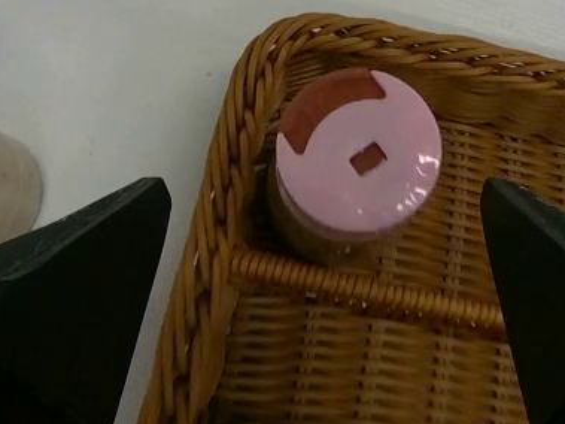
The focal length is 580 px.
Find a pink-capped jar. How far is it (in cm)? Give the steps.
Pixel: (357, 167)
Opposite edges: (275, 166), (439, 166)
Span in pixels = 439 - 275 = 164 px
True span ≈ 4.6 cm
Depth = focal length × true span / span in pixels = 580 × 4.6 / 164 = 16.3 cm
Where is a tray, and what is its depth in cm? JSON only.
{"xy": [297, 369], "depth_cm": 24.6}
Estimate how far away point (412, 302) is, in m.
0.204
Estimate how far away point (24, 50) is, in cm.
28.1
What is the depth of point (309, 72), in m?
0.240
